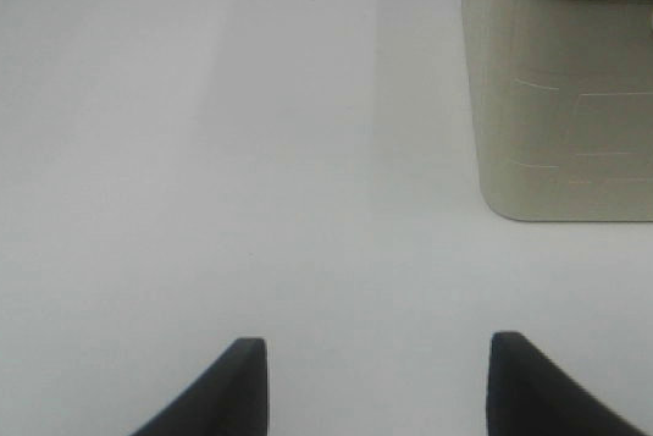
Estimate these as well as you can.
fingertip plane to the beige basket near (x=618, y=95)	0.255 m
the beige basket near (x=618, y=95) left/right from fingers	0.147 m right
